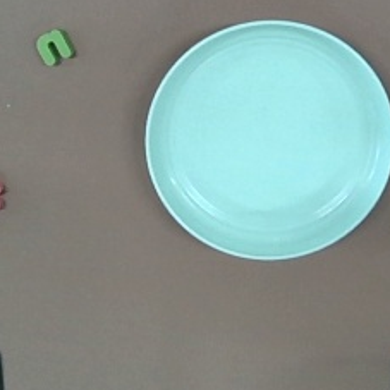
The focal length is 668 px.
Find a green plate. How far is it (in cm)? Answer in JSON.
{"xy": [272, 141], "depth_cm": 54.8}
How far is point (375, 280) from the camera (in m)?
0.588
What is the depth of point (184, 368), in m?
0.612
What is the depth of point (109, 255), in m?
0.582
